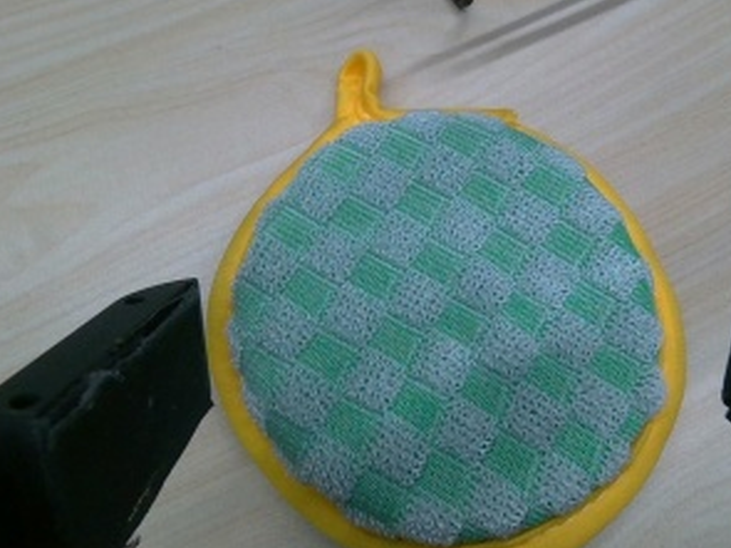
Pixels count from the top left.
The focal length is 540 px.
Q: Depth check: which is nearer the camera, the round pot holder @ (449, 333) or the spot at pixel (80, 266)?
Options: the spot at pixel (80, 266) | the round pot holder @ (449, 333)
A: the round pot holder @ (449, 333)
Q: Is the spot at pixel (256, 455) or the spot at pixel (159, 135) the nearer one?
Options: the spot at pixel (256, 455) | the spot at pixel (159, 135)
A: the spot at pixel (256, 455)
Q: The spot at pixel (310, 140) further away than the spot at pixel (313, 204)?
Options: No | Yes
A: Yes
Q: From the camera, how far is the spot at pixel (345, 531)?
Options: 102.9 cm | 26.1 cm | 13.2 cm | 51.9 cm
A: 13.2 cm
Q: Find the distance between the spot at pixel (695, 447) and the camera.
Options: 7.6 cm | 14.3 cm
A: 14.3 cm
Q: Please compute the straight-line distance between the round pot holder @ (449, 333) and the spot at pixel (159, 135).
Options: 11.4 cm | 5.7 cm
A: 11.4 cm
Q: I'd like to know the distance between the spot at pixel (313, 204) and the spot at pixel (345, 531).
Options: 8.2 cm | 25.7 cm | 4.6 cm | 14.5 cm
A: 8.2 cm
